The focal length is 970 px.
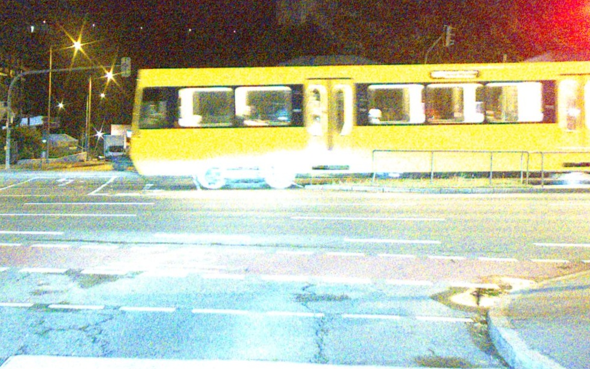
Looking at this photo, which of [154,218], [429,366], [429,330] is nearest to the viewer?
[429,366]

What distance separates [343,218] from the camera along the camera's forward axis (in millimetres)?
18939

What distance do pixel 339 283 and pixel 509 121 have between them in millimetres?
20471

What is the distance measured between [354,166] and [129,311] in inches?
778

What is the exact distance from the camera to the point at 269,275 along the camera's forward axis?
11.3 metres

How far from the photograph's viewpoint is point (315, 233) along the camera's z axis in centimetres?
1631

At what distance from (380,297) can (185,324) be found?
8.20ft

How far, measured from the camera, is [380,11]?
181 feet

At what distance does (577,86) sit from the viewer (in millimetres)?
28017

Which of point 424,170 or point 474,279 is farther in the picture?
point 424,170

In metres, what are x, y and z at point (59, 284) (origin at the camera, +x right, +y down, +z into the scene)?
(-2.52, 1.02, 10.26)

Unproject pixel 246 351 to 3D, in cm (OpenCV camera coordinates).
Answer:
(-36, 117, 716)

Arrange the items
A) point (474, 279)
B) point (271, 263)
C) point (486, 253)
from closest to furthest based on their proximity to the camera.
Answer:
point (474, 279) < point (271, 263) < point (486, 253)

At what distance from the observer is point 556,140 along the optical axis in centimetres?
2814

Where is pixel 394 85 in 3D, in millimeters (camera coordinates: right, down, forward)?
(2878, -2745, 28133)

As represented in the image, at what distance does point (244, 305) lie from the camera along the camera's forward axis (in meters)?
9.38

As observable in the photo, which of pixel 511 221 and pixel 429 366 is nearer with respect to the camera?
pixel 429 366

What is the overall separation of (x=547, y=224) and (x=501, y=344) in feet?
36.0

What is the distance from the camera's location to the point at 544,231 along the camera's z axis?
1723cm

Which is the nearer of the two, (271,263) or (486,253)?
(271,263)

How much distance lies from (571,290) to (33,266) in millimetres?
6192

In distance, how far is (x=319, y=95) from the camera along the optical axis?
92.2 ft

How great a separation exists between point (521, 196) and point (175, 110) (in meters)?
11.7
